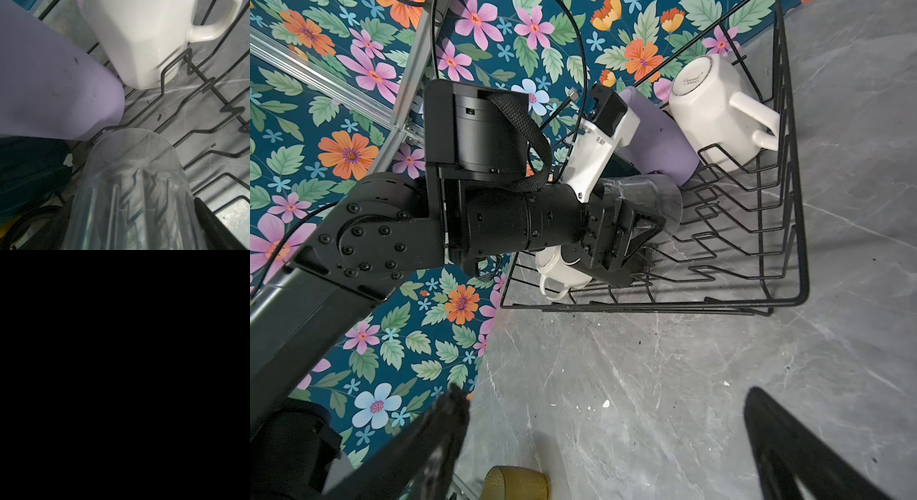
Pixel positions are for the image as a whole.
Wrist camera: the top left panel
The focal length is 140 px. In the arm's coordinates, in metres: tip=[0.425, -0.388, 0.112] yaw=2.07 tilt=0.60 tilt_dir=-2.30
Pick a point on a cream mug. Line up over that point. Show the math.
Cream mug: pixel (139, 39)
Where the gripper would land: (150, 175)
Offset right in the image ≈ 0.008 m (measured parallel to the ground, though from here the point appears left of the landing spot)
Offset up in the image ≈ 0.096 m
Image right, in the arm's axes = (cos(yaw), sin(yaw)) = (cos(2.07), sin(2.07)) = (-0.479, 0.878)
Image up, in the arm's axes = (-sin(yaw), cos(yaw)) = (-0.878, -0.479)
Move = offset right × image right + offset up × image up = 0.008 × (-0.479, 0.878) + 0.096 × (-0.878, -0.479) = (-0.088, -0.039) m
Goal = tip + move = (0.425, -0.388) + (-0.088, -0.039) = (0.337, -0.427) m
Distance to move = √((-0.088)² + (-0.039)²) = 0.096 m
Lined up before moving (within 0.02 m)? 0.096 ≥ 0.02, so no
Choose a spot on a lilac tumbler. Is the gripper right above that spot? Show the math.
Lilac tumbler: pixel (19, 75)
Where the gripper would land: (150, 175)
Offset right in the image ≈ -0.040 m
Offset up in the image ≈ 0.069 m
Image right, in the arm's axes = (cos(yaw), sin(yaw)) = (cos(2.07), sin(2.07)) = (-0.479, 0.878)
Image up, in the arm's axes = (-sin(yaw), cos(yaw)) = (-0.878, -0.479)
Move = offset right × image right + offset up × image up = -0.040 × (-0.479, 0.878) + 0.069 × (-0.878, -0.479) = (-0.041, -0.068) m
Goal = tip + move = (0.425, -0.388) + (-0.041, -0.068) = (0.384, -0.456) m
Distance to move = √((-0.041)² + (-0.068)²) = 0.079 m
Lined up (within 0.02 m)? 0.079 ≥ 0.02, so no
